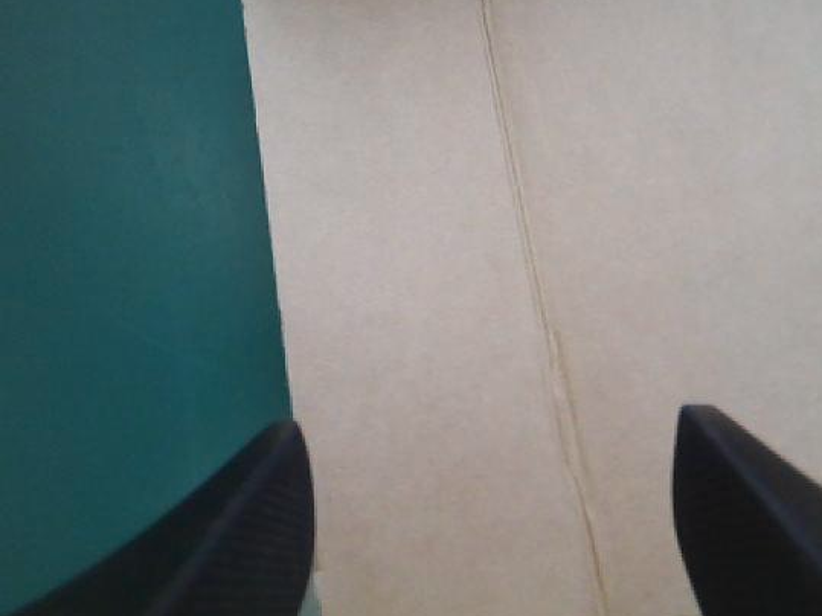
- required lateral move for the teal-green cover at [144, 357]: left
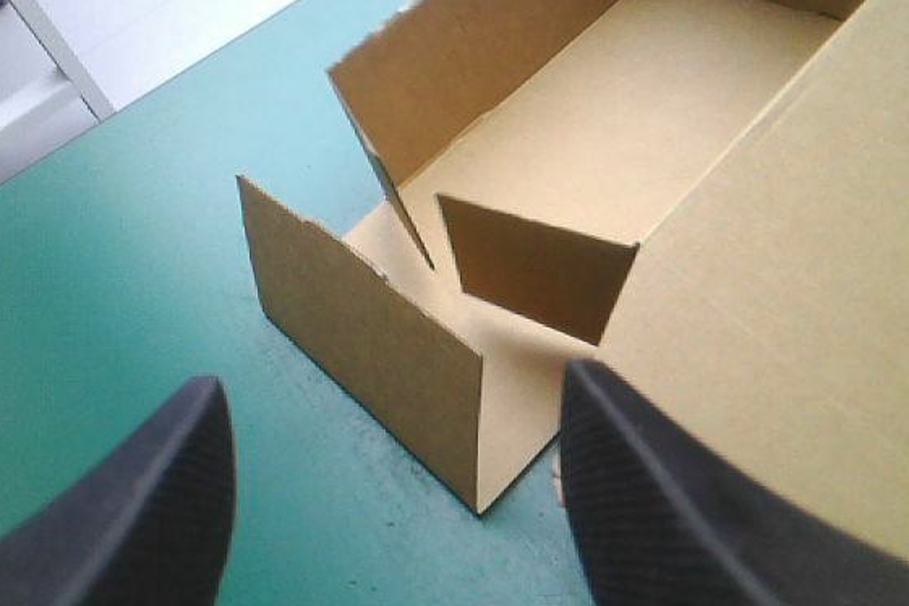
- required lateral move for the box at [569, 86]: right
